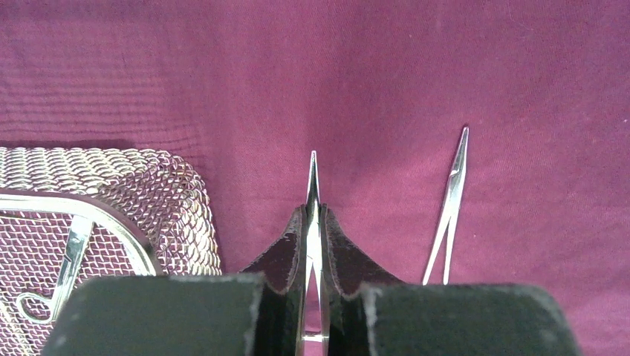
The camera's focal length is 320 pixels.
> Can you tell how far the spot at column 586, row 328 is from the camera, in meters?
Approximately 0.20 meters.
> how far is it the spot at column 96, row 173 to the spot at column 436, row 242
(Unit: meters)
Approximately 0.17 meters.
> I want to know how far the spot at column 494, row 182 is from the camera. (Unit: meters)
Approximately 0.16 meters.
> ok so the spot at column 452, row 97 and the spot at column 13, row 231, which one is further away from the camera in this shot
The spot at column 13, row 231.
> Does the spot at column 436, row 242 sit beyond the 0.4 meters mark from the camera? Answer yes or no.
No.
> If I'm looking through this camera, how far away is the spot at column 515, row 90, in meters?
Approximately 0.14 meters.
